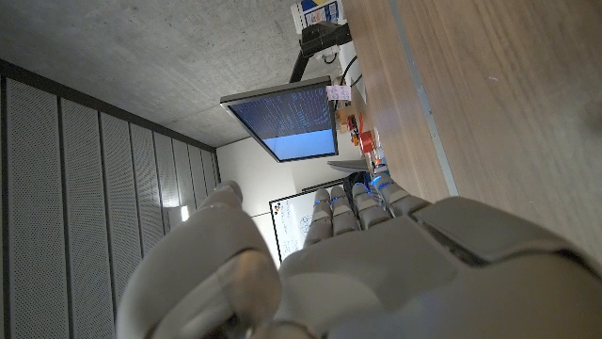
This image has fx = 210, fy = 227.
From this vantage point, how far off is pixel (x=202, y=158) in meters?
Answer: 2.329
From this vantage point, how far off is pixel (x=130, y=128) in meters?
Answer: 1.573
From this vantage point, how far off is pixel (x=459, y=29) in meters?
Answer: 0.168
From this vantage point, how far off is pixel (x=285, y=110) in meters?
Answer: 0.752
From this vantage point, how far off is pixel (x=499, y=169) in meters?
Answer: 0.163
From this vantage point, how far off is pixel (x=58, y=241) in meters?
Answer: 1.063
